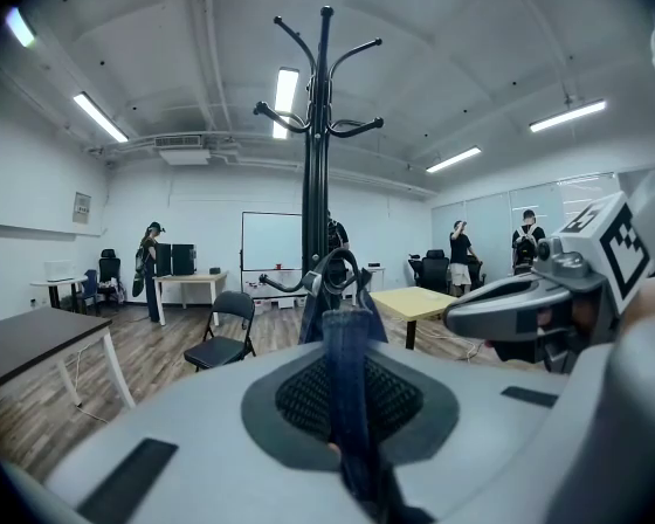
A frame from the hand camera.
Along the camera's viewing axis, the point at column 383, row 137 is 3.2 m out.
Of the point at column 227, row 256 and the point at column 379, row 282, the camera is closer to the point at column 227, row 256.
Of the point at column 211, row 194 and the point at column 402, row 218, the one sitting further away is the point at column 402, row 218.
